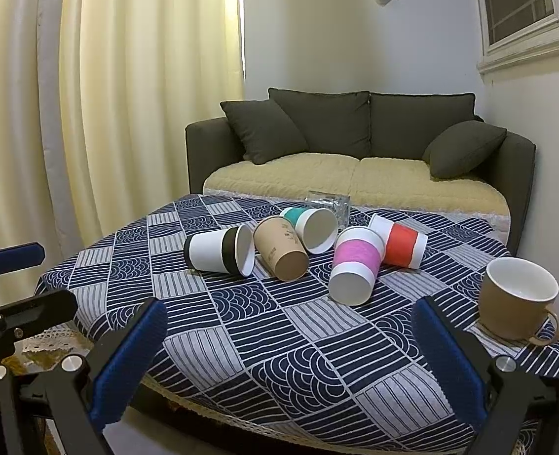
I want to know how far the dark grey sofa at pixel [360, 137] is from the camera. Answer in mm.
1396
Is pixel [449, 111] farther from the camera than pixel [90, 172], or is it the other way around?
pixel [449, 111]
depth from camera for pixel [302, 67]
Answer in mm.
1527
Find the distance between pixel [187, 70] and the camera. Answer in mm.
1334
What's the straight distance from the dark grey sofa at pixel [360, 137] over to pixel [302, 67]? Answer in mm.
542
